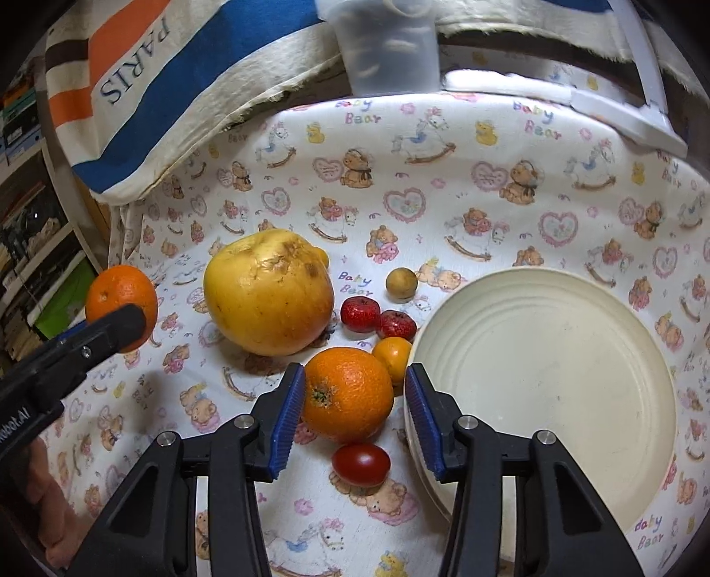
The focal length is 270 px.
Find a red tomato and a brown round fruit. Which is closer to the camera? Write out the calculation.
Red tomato: at (362, 464), depth ≈ 11.0 cm
Brown round fruit: at (401, 282), depth ≈ 20.0 cm
Comparison: 11.0 < 20.0
Closer: red tomato
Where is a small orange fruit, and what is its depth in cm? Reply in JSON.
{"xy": [393, 355], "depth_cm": 14.8}
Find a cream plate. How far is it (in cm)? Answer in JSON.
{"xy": [546, 391], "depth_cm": 12.9}
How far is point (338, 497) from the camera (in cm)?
11.4
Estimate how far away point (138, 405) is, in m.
0.164
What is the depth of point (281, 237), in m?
0.163
